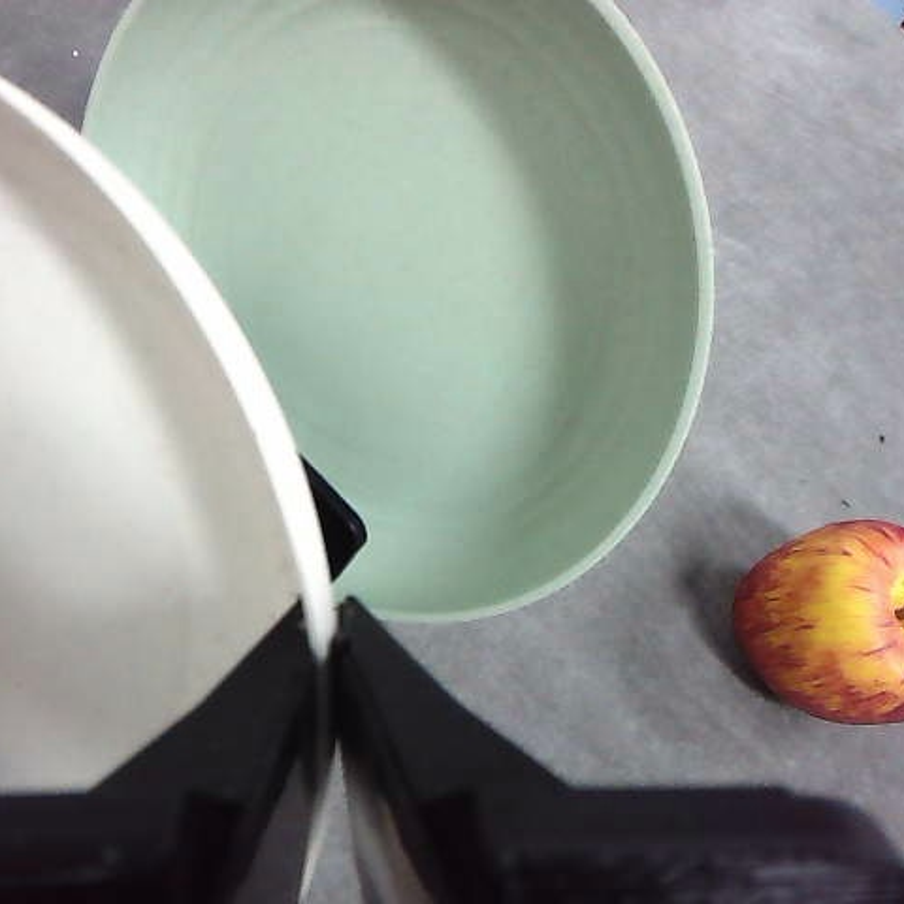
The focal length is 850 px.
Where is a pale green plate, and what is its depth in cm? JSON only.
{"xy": [439, 206], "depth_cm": 23.5}
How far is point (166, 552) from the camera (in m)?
0.142
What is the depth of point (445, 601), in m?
0.259
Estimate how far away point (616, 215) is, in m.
0.198
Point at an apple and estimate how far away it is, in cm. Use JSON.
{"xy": [825, 607], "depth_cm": 29.3}
